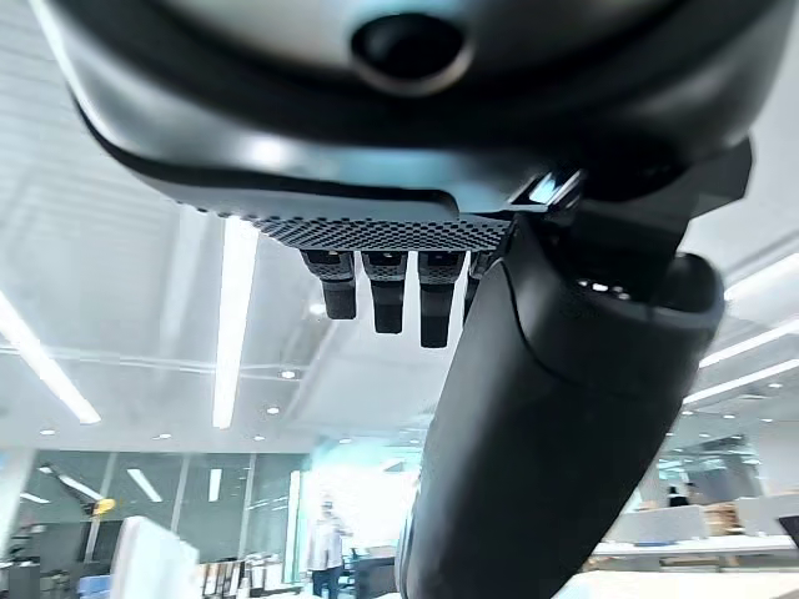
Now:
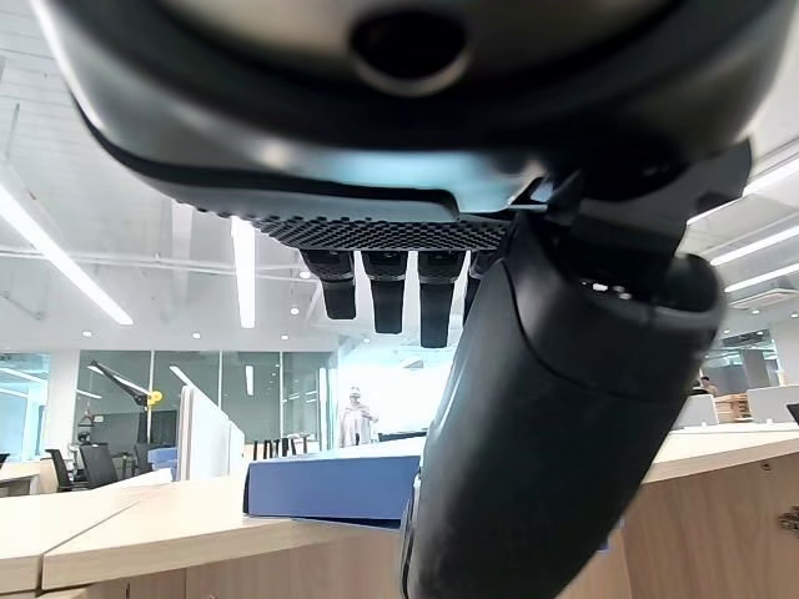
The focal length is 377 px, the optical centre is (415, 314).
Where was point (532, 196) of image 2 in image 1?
on the gripper
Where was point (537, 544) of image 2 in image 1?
on the gripper
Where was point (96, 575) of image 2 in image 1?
out of view
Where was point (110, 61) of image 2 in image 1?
on the gripper
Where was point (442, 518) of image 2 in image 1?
on the gripper
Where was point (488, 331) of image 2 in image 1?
on the gripper
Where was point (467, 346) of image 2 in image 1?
on the gripper
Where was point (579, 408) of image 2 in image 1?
on the gripper
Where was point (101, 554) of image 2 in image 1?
out of view
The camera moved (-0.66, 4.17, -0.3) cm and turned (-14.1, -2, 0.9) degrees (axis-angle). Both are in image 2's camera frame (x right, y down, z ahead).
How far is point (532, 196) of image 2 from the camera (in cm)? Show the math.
Match in image 1: it moves with the camera, so can't triangulate
Estimated depth ≈ 5.9 cm
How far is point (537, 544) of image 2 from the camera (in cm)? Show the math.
Match in image 1: it moves with the camera, so can't triangulate
Estimated depth ≈ 6.9 cm
